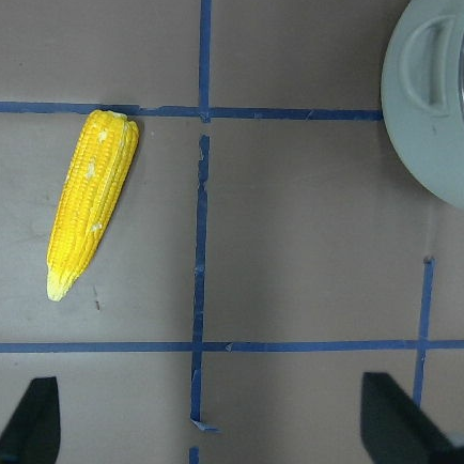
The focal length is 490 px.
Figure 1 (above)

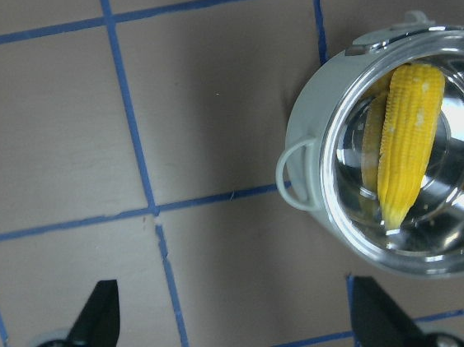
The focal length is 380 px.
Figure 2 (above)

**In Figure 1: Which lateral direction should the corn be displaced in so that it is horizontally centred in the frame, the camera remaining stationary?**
Right.

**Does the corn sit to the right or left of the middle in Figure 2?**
Right.

